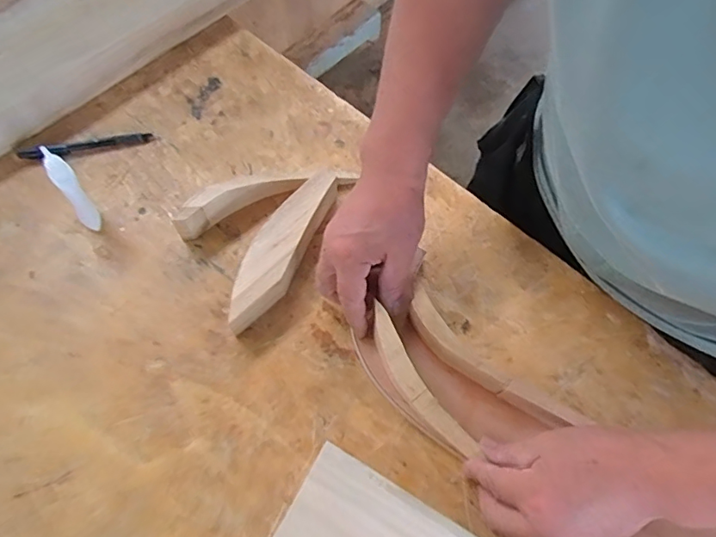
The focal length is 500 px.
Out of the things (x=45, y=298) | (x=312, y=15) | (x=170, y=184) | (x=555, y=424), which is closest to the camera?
(x=555, y=424)

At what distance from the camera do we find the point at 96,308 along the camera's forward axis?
487mm

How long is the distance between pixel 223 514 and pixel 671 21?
1.443ft

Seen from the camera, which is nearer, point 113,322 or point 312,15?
point 113,322

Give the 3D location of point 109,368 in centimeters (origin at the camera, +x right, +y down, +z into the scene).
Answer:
(-22.9, 9.3, 46.6)

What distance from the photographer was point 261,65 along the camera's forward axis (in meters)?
0.635

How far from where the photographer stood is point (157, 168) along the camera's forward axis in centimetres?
56.2

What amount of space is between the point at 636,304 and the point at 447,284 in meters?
0.170

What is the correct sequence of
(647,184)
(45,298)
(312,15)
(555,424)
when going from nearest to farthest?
(647,184), (555,424), (45,298), (312,15)

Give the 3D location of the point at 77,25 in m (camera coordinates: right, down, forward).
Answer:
(-0.326, -0.283, 0.587)

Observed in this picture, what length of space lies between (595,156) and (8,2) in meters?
0.669

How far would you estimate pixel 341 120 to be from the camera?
0.601 meters

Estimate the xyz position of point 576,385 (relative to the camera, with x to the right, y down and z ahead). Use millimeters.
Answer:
(206, 111, 477)

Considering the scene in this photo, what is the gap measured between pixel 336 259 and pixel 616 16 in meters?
0.264

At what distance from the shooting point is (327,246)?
433 mm

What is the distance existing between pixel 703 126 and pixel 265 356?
0.386m

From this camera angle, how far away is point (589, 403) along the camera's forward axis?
1.540 feet

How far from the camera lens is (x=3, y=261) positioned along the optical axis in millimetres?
507

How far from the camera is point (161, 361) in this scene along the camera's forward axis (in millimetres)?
471

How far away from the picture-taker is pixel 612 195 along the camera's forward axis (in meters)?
0.284

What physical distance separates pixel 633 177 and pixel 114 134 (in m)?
0.532

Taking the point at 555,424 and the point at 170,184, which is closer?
the point at 555,424

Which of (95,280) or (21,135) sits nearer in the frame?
(95,280)
